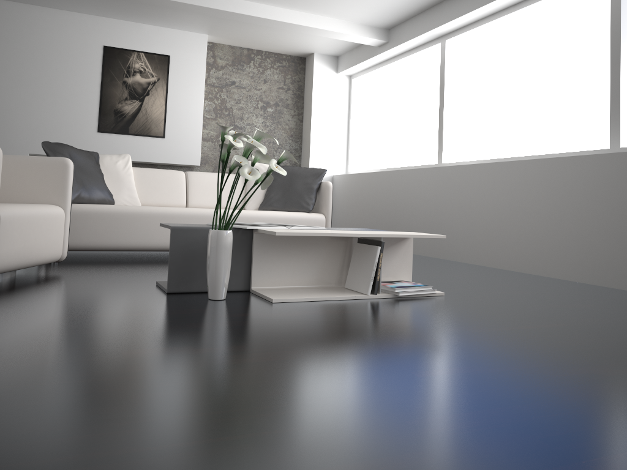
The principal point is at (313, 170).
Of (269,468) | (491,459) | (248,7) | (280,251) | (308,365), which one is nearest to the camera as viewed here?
(269,468)

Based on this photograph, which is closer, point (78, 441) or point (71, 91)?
point (78, 441)

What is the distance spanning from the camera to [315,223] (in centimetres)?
454

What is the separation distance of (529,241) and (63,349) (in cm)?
347

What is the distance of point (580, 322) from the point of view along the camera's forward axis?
2.25 m

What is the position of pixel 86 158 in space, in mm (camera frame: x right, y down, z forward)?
(-1729, -88, 4098)

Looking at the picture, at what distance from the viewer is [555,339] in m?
1.92

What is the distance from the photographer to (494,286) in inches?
130

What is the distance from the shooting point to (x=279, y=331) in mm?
1856

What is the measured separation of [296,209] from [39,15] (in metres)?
3.74

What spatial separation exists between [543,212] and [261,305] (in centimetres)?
256

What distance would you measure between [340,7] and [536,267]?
3175 millimetres

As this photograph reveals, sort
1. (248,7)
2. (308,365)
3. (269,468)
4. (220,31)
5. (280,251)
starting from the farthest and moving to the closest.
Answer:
1. (220,31)
2. (248,7)
3. (280,251)
4. (308,365)
5. (269,468)

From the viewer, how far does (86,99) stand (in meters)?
6.08

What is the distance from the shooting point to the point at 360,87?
24.7ft

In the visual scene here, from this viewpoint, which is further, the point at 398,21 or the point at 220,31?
the point at 220,31

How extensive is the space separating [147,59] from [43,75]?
112 centimetres

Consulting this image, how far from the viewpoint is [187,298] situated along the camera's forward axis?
7.95 ft

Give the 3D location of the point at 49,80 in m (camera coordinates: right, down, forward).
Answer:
(-2.90, -0.99, 5.93)

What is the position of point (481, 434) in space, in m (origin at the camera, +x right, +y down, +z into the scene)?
(0.33, 0.52, 1.07)

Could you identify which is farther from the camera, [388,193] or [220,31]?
[220,31]

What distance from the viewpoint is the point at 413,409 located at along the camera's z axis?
1.18 meters

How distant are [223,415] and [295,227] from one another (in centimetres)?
172
